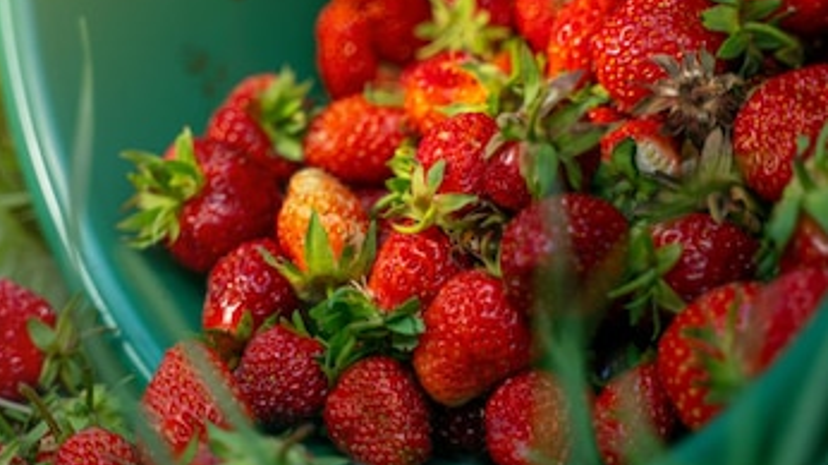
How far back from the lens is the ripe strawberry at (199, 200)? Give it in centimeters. 57.2
